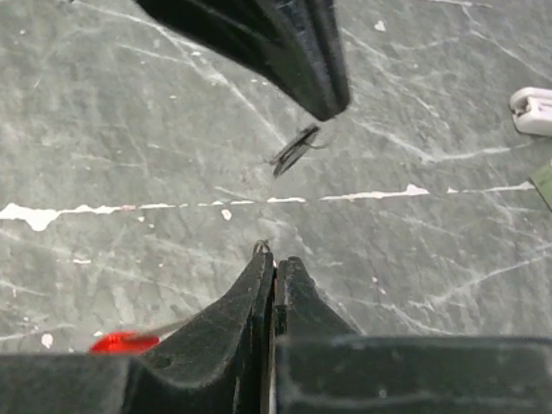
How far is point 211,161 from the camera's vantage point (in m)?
0.398

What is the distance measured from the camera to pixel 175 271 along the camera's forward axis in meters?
0.357

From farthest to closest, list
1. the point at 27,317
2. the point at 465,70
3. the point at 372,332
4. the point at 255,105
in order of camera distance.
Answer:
the point at 465,70
the point at 255,105
the point at 372,332
the point at 27,317

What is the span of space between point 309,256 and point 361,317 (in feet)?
0.191

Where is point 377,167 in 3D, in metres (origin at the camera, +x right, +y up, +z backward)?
(0.086, 0.033, -0.437)

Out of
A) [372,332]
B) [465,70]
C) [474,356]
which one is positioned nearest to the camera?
[474,356]

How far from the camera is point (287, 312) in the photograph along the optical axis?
0.098m

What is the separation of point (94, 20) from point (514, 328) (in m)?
0.417

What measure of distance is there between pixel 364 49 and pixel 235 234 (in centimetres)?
22.9

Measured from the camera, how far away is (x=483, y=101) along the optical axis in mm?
504

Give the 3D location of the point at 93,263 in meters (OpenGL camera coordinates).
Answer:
(-0.119, -0.037, -0.345)

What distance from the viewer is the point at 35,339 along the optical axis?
318mm

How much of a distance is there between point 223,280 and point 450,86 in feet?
0.980

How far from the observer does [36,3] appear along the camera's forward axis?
1.356ft

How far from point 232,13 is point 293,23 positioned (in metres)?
0.022

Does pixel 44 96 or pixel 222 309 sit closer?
pixel 222 309

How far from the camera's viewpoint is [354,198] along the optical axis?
0.419 metres

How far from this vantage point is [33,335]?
319 millimetres

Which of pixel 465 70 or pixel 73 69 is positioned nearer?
pixel 73 69

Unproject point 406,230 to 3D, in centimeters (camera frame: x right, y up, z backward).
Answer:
(10.6, -1.9, -42.0)

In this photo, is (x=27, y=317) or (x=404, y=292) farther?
(x=404, y=292)

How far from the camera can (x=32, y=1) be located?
1.355ft

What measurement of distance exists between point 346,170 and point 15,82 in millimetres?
258
